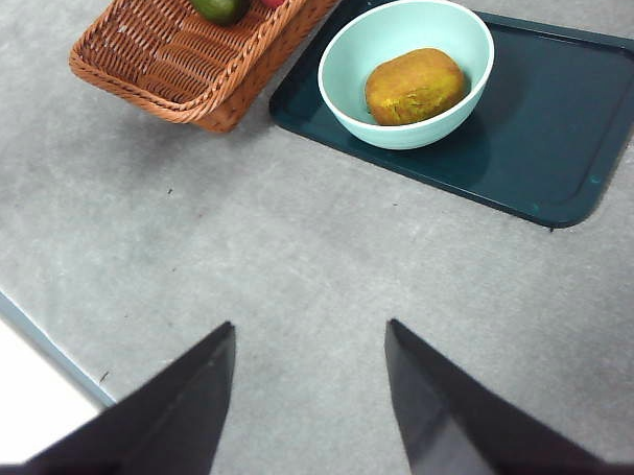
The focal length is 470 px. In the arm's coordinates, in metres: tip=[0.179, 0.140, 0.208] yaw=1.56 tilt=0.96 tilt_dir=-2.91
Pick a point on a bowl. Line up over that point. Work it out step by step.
Bowl: at (396, 28)
Spot straight below the gripper: (411, 433)
Gap right in the picture: about 0.026 m, ignoring height (the point only appears left of the landing spot because of the viewpoint)
Gap up in the picture: about 0.280 m
Picture right, in the arm's axes = (cos(yaw), sin(yaw)) = (cos(1.56), sin(1.56)) = (0.011, 1.000)
Picture up, in the arm's axes = (-sin(yaw), cos(yaw)) = (-1.000, 0.011)
Move = gap right * picture right + gap up * picture up = 0.026 * (0.011, 1.000) + 0.280 * (-1.000, 0.011) = (-0.280, 0.029) m
New position = tip + move = (0.179, 0.140) + (-0.280, 0.029) = (-0.101, 0.169) m
Length of the move = sqrt((-0.280)^2 + 0.029^2) = 0.281 m
Lined up already (within 0.02 m)? 0.281 >= 0.02, so no
